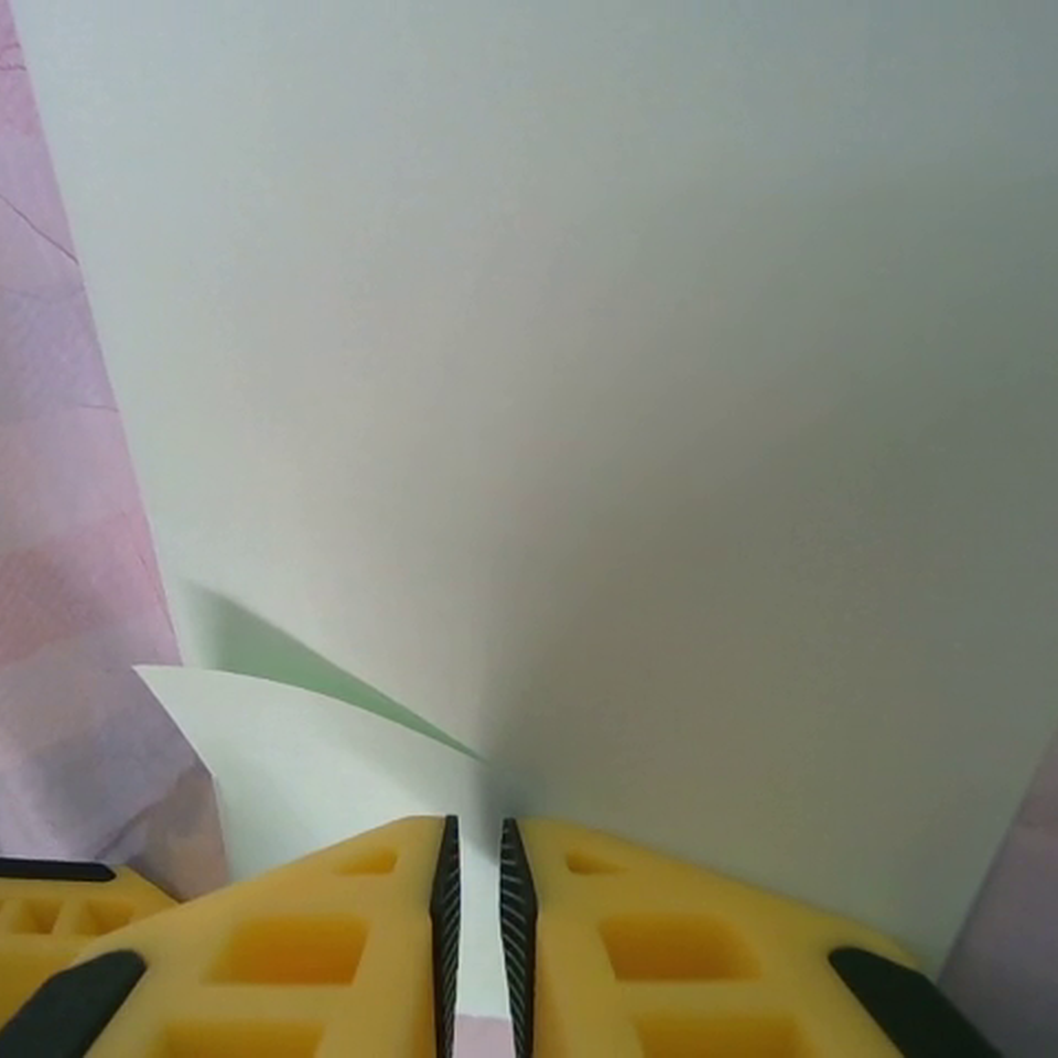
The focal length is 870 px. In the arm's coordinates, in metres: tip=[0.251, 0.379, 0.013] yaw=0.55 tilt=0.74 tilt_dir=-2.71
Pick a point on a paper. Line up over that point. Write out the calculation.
Paper: pixel (673, 386)
Going straight down, the gripper lands at: (499, 846)
Error right in the picture ≈ 0.017 m
Error up in the picture ≈ 0.053 m
Picture right, in the arm's axes = (cos(yaw), sin(yaw)) = (cos(0.55), sin(0.55)) = (0.853, 0.523)
Picture up, in the arm's axes = (-sin(yaw), cos(yaw)) = (-0.523, 0.853)
Move = error right · picture right + error up · picture up = 0.017 · (0.853, 0.523) + 0.053 · (-0.523, 0.853) = (-0.013, 0.054) m
Target = tip + move = (0.251, 0.379) + (-0.013, 0.054) = (0.238, 0.433) m
Distance to move = √((-0.013)² + 0.054²) = 0.056 m
Lined up already (within 0.02 m)? 0.056 ≥ 0.02, so no
